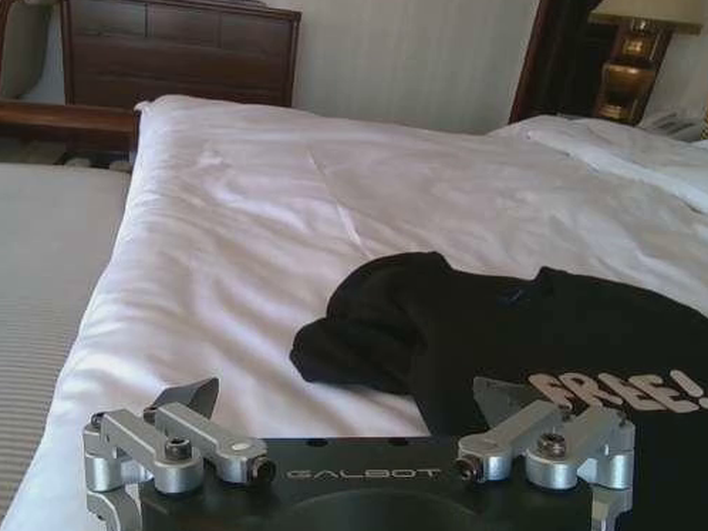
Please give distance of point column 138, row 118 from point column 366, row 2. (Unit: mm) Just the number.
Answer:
2334
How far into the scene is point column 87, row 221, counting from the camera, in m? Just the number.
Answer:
1.091
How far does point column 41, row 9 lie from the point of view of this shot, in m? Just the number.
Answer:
2.569
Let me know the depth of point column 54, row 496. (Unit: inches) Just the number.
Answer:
12.6
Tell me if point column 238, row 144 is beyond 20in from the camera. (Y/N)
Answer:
Y
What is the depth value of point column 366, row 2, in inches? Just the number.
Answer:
130.6
